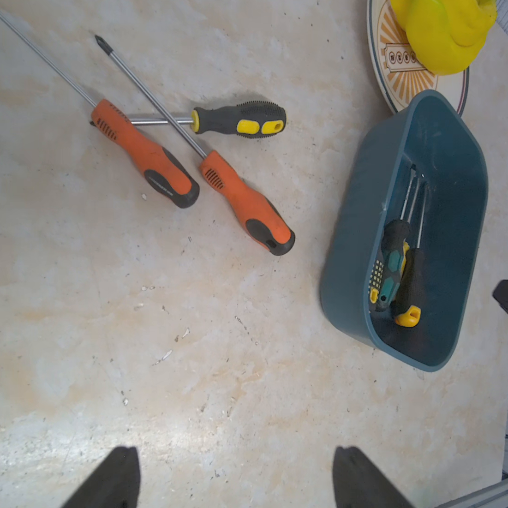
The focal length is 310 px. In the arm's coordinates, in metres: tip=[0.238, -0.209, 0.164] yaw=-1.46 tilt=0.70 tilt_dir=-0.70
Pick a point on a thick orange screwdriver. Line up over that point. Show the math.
Thick orange screwdriver: at (165, 174)
Spot straight below the gripper: (118, 351)
Gap right in the image ~ 0.028 m
Gap up in the image ~ 0.117 m
Image right, in the arm's axes = (cos(yaw), sin(yaw)) = (cos(-1.46), sin(-1.46)) = (0.111, -0.994)
Image up, in the arm's axes = (-sin(yaw), cos(yaw)) = (0.994, 0.111)
Move = gap right * image right + gap up * image up = 0.028 * (0.111, -0.994) + 0.117 * (0.994, 0.111) = (0.119, -0.015) m
Goal = tip + move = (0.238, -0.209) + (0.119, -0.015) = (0.357, -0.224) m
Length of the move = sqrt(0.119**2 + (-0.015)**2) = 0.120 m
Lined up before the move (within 0.02 m)? 0.120 >= 0.02, so no
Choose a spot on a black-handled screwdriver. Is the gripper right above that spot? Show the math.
Black-handled screwdriver: at (408, 304)
Spot straight below the gripper: (118, 351)
Gap right in the image ~ 0.291 m
Gap up in the image ~ 0.020 m
Image right, in the arm's axes = (cos(yaw), sin(yaw)) = (cos(-1.46), sin(-1.46)) = (0.111, -0.994)
Image up, in the arm's axes = (-sin(yaw), cos(yaw)) = (0.994, 0.111)
Move = gap right * image right + gap up * image up = 0.291 * (0.111, -0.994) + 0.020 * (0.994, 0.111) = (0.052, -0.287) m
Goal = tip + move = (0.238, -0.209) + (0.052, -0.287) = (0.290, -0.496) m
Length of the move = sqrt(0.052**2 + (-0.287)**2) = 0.292 m
Lined up (within 0.02 m)? 0.292 >= 0.02, so no
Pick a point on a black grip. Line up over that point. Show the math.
Black grip: at (254, 120)
Spot straight below the gripper: (118, 351)
Gap right in the image ~ 0.102 m
Gap up in the image ~ 0.168 m
Image right, in the arm's axes = (cos(yaw), sin(yaw)) = (cos(-1.46), sin(-1.46)) = (0.111, -0.994)
Image up, in the arm's axes = (-sin(yaw), cos(yaw)) = (0.994, 0.111)
Move = gap right * image right + gap up * image up = 0.102 * (0.111, -0.994) + 0.168 * (0.994, 0.111) = (0.178, -0.083) m
Goal = tip + move = (0.238, -0.209) + (0.178, -0.083) = (0.416, -0.292) m
Length of the move = sqrt(0.178**2 + (-0.083)**2) = 0.196 m
Lined up before the move (within 0.02 m)? 0.196 >= 0.02, so no
